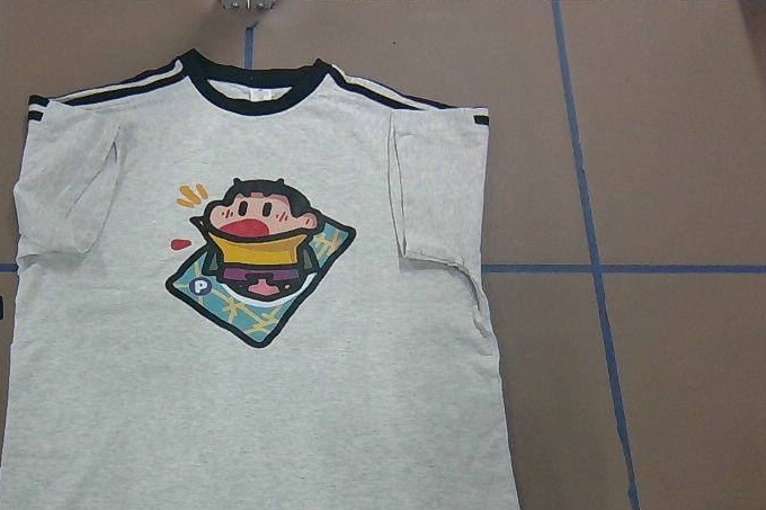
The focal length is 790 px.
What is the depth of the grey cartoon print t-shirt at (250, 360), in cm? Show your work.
Edges: (3, 354), (497, 366)
Actual size ≈ 53.7 cm
Apparent size = √((497 - 3)² + (366 - 354)²) = 494 px
Distance from the camera = focal length · actual size / apparent size = 790 · 53.7 / 494 = 85.9 cm
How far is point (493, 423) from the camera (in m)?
0.831
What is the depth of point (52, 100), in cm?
97.1
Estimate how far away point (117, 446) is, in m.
0.821
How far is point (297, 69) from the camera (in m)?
0.999
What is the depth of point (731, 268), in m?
0.908
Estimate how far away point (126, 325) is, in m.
0.870
